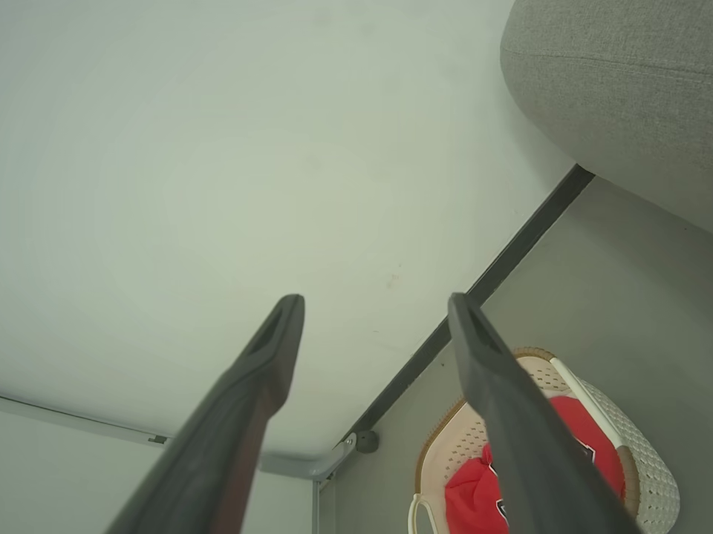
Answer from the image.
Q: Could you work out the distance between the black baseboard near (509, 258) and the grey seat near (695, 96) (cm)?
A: 50.4
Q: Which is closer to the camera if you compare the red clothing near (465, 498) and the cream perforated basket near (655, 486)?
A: cream perforated basket
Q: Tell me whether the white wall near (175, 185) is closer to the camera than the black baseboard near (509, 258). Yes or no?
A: Yes.
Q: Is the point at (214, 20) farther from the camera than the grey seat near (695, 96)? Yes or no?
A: Yes.
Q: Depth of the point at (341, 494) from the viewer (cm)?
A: 93.7
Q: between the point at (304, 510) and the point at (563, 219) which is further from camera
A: point at (304, 510)
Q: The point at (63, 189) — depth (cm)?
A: 57.9
